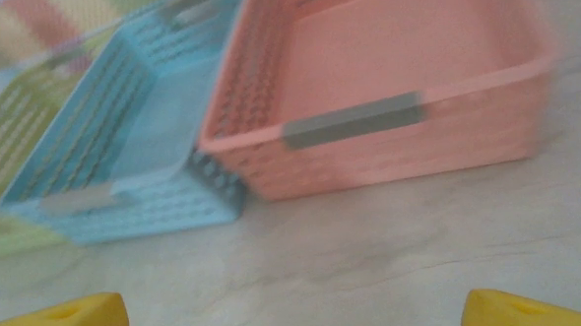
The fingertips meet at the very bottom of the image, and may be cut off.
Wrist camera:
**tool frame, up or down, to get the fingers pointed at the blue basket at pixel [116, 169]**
down

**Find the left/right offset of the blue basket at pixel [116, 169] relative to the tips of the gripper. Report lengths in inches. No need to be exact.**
left 8 in

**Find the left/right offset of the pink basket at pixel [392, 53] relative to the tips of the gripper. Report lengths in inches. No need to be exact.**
right 4 in

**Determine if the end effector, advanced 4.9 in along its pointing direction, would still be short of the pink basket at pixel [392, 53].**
yes

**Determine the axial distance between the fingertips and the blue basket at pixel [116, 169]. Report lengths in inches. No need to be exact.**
13 in

